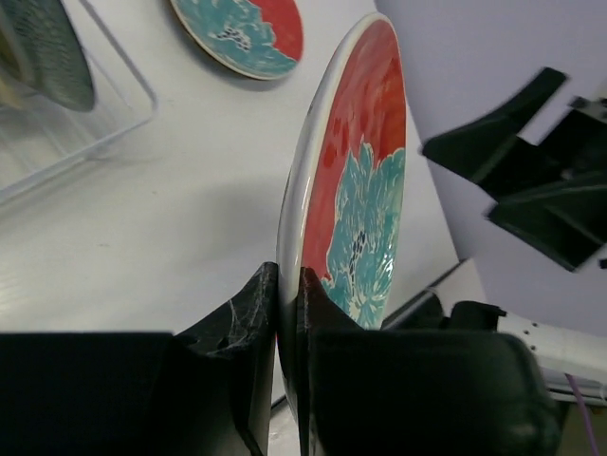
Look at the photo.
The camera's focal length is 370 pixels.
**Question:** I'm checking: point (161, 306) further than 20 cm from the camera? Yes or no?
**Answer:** Yes

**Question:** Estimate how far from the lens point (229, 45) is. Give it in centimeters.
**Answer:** ~49.1 cm

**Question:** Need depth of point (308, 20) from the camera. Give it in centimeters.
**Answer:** ~64.4 cm

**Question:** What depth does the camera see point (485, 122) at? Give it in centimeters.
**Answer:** ~29.2 cm

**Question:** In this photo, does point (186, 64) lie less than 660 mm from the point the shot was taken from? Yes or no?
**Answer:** Yes

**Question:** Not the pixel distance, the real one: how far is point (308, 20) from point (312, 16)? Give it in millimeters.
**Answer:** ~18 mm

